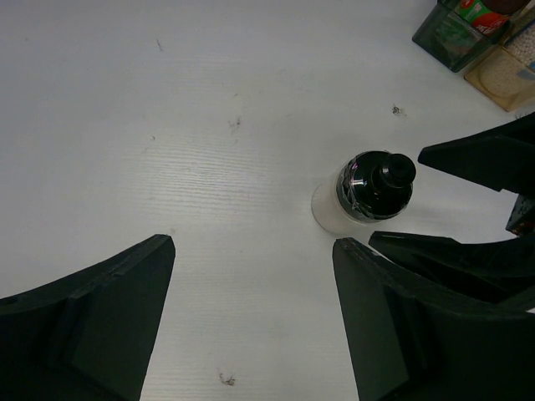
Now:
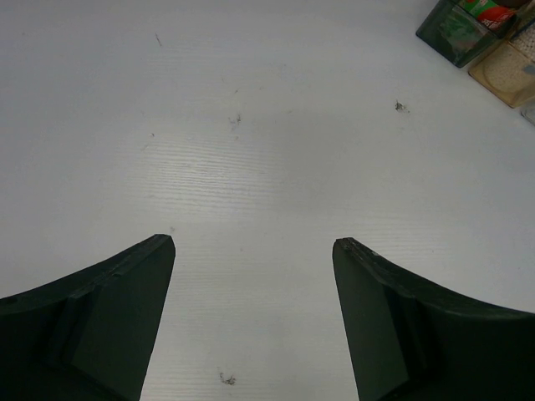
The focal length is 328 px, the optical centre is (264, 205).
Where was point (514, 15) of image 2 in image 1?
[508, 21]
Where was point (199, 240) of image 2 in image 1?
[199, 241]
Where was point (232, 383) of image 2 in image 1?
[232, 383]
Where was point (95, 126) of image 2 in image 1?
[97, 129]
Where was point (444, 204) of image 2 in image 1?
[441, 206]
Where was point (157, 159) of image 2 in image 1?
[158, 162]
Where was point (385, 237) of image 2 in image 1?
hidden
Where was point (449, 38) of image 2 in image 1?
[444, 43]
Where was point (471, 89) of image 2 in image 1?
[467, 93]
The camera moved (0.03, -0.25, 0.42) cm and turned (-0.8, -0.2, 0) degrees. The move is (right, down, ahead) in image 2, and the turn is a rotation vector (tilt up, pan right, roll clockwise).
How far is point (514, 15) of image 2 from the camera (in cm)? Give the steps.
Match in image 1: (508, 21)
Lens distortion: small
With the camera's turn undone = (508, 21) rotated by (0.8, 0.2, 0) degrees = (512, 14)
Parallax in x = 512 - 514 = -2 px, too small to triangulate
Depth: about 33.5 cm
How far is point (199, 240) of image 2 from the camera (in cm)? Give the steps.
Match in image 1: (199, 241)
Lens distortion: small
With the camera's turn undone = (199, 241) rotated by (0.8, 0.2, 0) degrees = (200, 236)
Parallax in y = 236 - 240 = -4 px, too small to triangulate
Depth: about 34.2 cm
